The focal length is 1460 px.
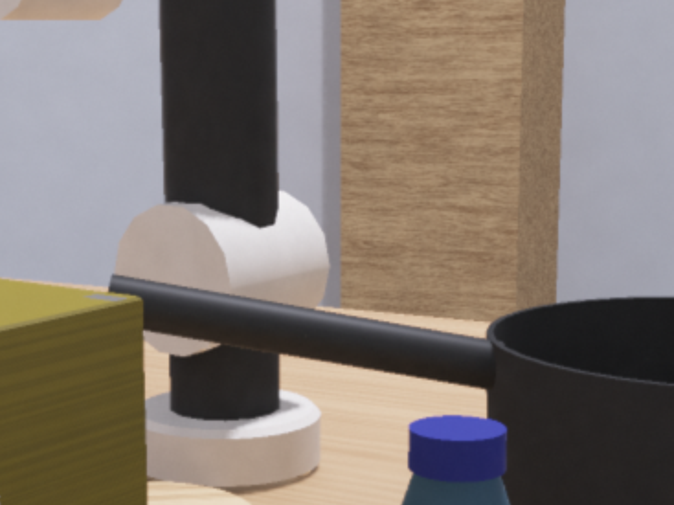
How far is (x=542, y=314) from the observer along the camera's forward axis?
28.26 inches

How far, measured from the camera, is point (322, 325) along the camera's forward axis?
24.64 inches

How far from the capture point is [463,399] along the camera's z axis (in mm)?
1006

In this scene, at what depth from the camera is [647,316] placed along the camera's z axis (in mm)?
744

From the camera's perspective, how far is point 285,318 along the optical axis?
2.049 ft

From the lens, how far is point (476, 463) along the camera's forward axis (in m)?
0.442

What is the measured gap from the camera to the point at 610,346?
74.1 cm

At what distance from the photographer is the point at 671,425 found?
22.05 inches

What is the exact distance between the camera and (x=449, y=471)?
442mm
